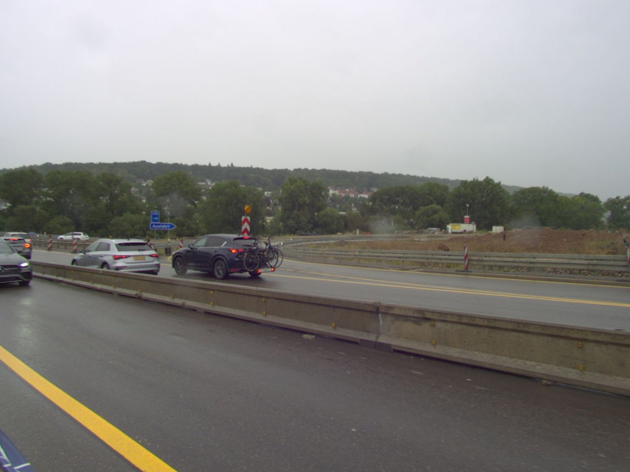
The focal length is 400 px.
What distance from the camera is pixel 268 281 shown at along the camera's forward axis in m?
13.9

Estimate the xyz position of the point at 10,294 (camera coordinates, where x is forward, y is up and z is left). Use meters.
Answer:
(10.56, -1.55, 8.22)

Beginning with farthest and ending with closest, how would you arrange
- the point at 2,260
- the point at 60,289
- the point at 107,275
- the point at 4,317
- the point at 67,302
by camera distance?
the point at 2,260, the point at 60,289, the point at 107,275, the point at 67,302, the point at 4,317

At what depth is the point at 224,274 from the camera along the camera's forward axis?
46.4 feet

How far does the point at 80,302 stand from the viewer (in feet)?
30.2

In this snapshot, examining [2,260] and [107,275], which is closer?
[107,275]

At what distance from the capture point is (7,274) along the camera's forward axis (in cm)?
1257

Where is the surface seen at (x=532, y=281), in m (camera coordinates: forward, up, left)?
(14.51, -1.60, -7.80)

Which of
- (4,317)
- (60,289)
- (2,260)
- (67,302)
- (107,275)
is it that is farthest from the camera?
(2,260)

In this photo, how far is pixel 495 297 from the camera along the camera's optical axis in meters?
10.1

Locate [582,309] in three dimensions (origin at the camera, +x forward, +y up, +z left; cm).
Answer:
(838, -147, -553)

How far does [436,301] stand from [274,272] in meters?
5.89

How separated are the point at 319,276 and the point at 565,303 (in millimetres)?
8831

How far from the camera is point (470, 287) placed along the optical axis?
40.6ft

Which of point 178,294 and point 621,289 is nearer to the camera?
point 178,294

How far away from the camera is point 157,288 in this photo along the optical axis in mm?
9008

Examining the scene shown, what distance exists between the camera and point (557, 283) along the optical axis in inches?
540

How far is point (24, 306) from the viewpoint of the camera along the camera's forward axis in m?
8.74

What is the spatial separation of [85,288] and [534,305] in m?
12.0

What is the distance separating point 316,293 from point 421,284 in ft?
13.2

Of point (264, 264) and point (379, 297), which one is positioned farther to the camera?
point (264, 264)

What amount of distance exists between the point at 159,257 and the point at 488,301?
9864mm

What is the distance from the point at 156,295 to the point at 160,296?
0.75 ft
